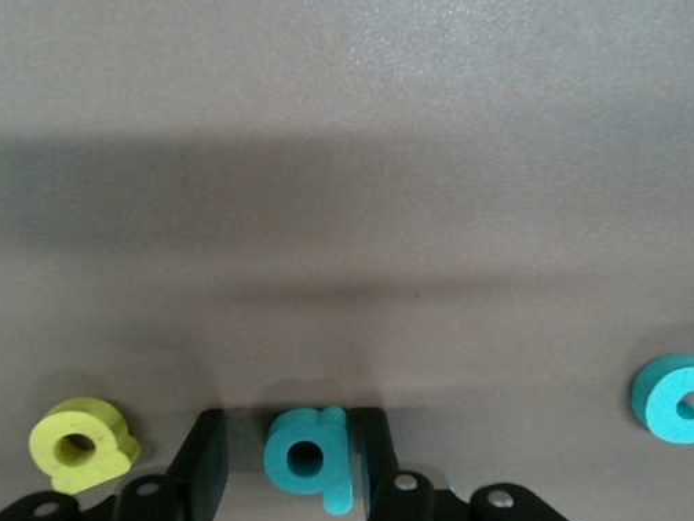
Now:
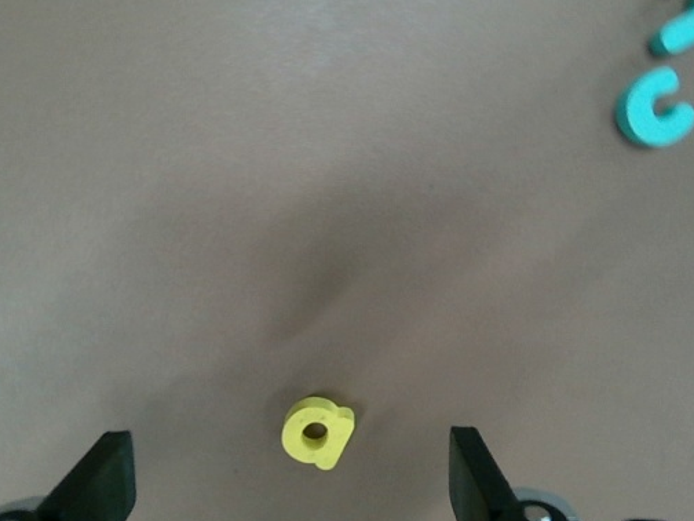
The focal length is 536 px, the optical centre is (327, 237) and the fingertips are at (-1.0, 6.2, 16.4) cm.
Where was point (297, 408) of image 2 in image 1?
[80, 406]
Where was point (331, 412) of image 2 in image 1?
[114, 438]
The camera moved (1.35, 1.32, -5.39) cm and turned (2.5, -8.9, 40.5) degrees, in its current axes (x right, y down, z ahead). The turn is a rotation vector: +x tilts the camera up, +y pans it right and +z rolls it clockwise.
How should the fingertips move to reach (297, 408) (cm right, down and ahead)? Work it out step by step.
Same point in image 1: (80, 406)
Lens distortion: small
Without the rotation = (80, 406) rotated by (-2.5, 8.9, -40.5) degrees = (335, 514)
Disparity in y = 514 - 408 = 106 px
Pixels from centre = 514 - 237 = 277 px
Depth = (focal length * move down - pixels from centre * move ahead) / disparity = (536 * 1.32 - 277 * (-5.39)) / 106 = (707.52 - (-1493.03)) / 106 = 2200.55 / 106 = 20.8 cm
Right of the camera = (x - centre x) * depth / focal length = (297 - 327) * 20.8 / 536 = -1.2 cm
Down from the camera = (y - centre y) * depth / focal length = (408 - 237) * 20.8 / 536 = 6.6 cm
From the fingertips = (right, down, depth) - fingertips = (-1.2, 6.6, 20.8) - (-1.0, 6.2, 16.4) = (-0.2, 0.4, 4.4) cm
Between the fingers? no
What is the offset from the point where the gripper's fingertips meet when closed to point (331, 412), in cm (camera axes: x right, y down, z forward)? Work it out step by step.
Same point in image 1: (114, 438)
Lens distortion: small
Without the rotation = (114, 438) rotated by (-2.5, 8.9, -40.5) degrees = (381, 520)
Disparity in y = 520 - 412 = 108 px
Pixels from centre = 520 - 237 = 283 px
Depth = (focal length * move down - pixels from centre * move ahead) / disparity = (536 * 1.32 - 283 * (-5.39)) / 108 = (707.52 - (-1525.37)) / 108 = 2232.89 / 108 = 20.7 cm
Right of the camera = (x - centre x) * depth / focal length = (331 - 327) * 20.7 / 536 = 0.2 cm
Down from the camera = (y - centre y) * depth / focal length = (412 - 237) * 20.7 / 536 = 6.8 cm
From the fingertips = (right, down, depth) - fingertips = (0.2, 6.8, 20.7) - (-1.0, 6.2, 16.4) = (1.2, 0.6, 4.3) cm
Between the fingers? no
